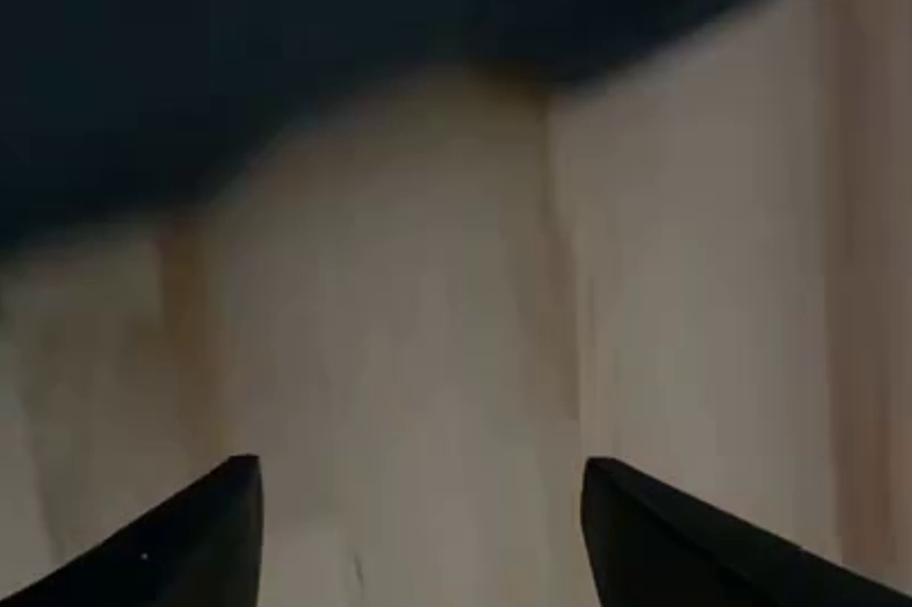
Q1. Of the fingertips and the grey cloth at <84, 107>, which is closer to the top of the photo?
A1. The grey cloth at <84, 107> is closer to the top edge than the fingertips.

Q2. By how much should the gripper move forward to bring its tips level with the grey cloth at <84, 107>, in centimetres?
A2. About 14.8 centimetres.

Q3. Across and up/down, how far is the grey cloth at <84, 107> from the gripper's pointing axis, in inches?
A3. It's 3.8 inches to the left and 2.0 inches up.

